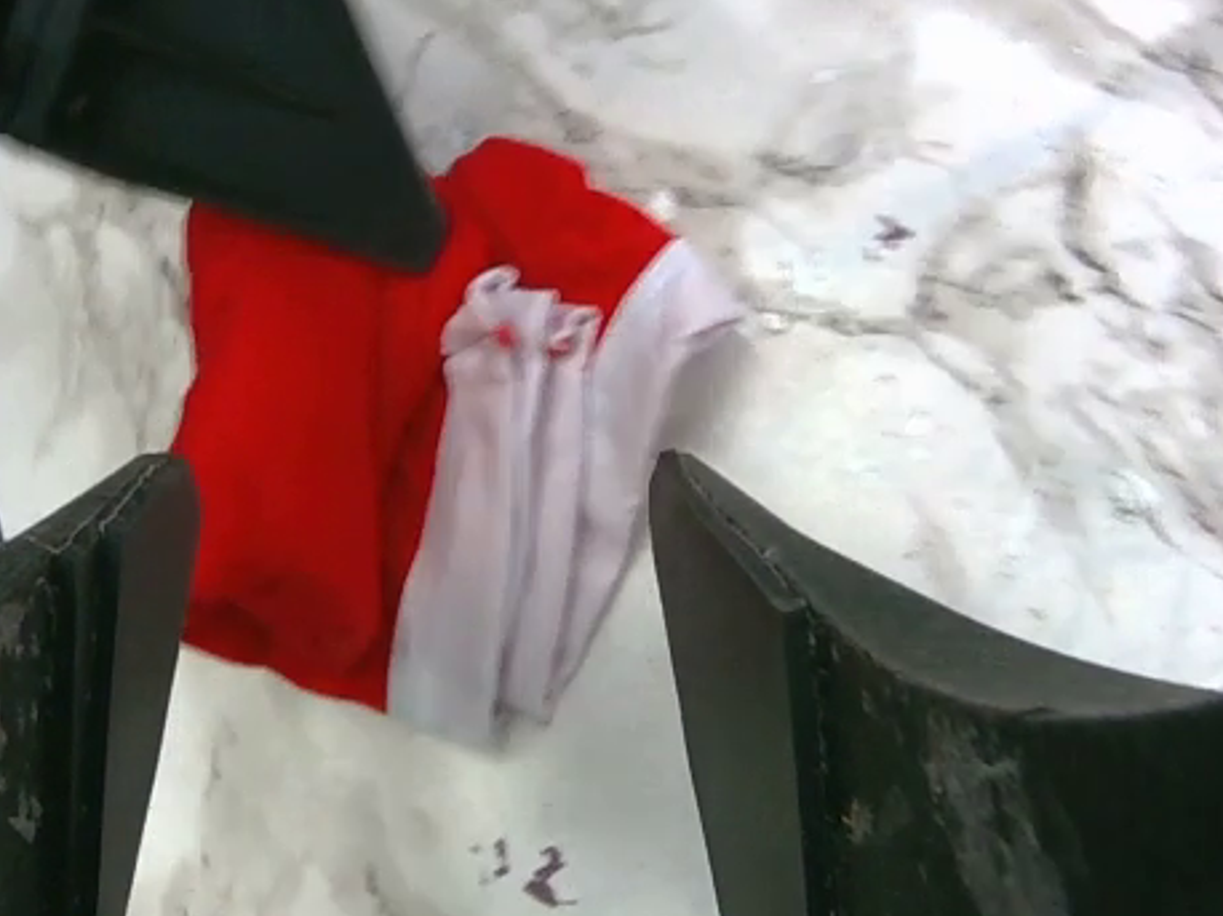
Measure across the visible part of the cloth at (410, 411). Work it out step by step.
Real size ≈ 12.0 cm
Edges: (308, 686), (510, 143)
Size in the image = sqrt((510 - 308)^2 + (686 - 143)^2) = 579 px
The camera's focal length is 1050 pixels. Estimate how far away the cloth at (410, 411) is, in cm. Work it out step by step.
Distance = focal length * real size / size in the image = 1050 * 12.0 / 579 = 21.8 cm
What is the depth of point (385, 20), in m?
0.265
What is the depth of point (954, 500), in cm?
18.5
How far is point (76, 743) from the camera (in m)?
0.100
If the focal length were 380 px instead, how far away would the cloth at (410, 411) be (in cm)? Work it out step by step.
Distance = focal length * real size / size in the image = 380 * 12.0 / 579 = 7.9 cm
